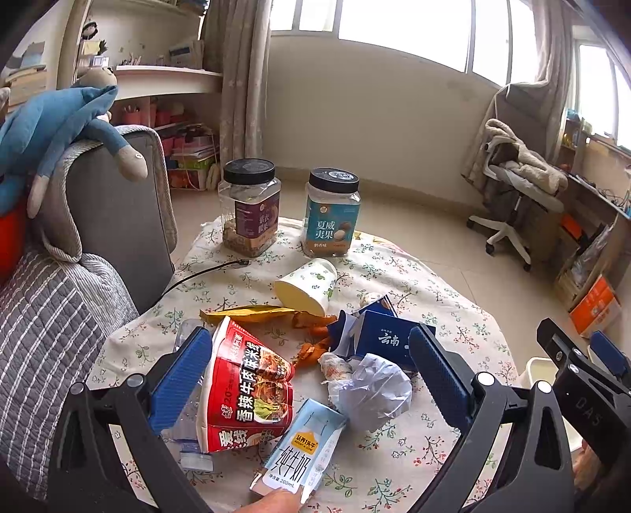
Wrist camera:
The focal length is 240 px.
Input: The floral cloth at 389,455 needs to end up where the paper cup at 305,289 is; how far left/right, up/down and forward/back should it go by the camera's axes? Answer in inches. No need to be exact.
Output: left 4, up 7, forward 5
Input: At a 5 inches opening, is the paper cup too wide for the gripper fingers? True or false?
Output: False.
